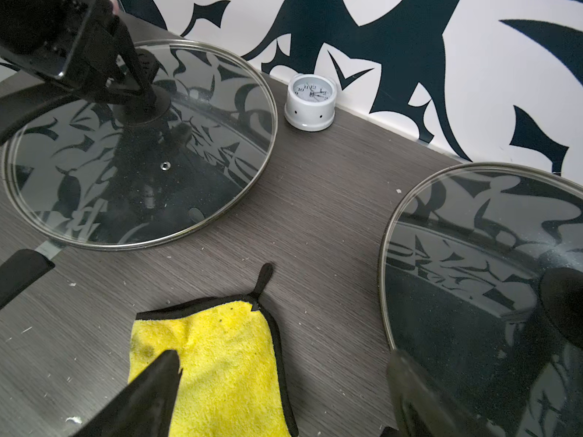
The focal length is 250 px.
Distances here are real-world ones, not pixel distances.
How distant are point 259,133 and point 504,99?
34.5 centimetres

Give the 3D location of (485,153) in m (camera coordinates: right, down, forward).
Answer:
(0.315, -0.098, 0.406)

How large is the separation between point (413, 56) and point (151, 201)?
0.401 meters

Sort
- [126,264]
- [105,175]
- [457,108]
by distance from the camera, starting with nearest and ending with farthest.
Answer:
[105,175] < [126,264] < [457,108]

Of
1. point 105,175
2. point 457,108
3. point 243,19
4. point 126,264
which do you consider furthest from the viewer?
point 243,19

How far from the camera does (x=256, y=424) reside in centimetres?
22.0

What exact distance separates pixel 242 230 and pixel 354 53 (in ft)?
1.060

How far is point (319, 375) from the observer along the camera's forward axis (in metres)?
0.265

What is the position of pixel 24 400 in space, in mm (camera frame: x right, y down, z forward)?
(-272, 173, 247)

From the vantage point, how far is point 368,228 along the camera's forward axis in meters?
0.349

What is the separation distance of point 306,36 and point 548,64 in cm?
33.2

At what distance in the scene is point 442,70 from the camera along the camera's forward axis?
0.361 meters

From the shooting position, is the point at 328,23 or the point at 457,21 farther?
the point at 328,23

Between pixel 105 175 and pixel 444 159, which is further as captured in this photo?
pixel 444 159

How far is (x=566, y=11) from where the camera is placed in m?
0.270

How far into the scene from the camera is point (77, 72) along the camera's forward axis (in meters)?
0.177

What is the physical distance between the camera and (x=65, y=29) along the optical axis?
0.560ft

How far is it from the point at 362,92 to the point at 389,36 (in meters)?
0.088

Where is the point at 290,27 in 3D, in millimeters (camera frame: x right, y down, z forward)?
(-2, -308, 429)

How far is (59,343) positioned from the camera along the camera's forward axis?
0.271m

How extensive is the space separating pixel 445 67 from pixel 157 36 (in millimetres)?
577

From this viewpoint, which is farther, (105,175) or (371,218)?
(371,218)

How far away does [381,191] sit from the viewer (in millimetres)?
380
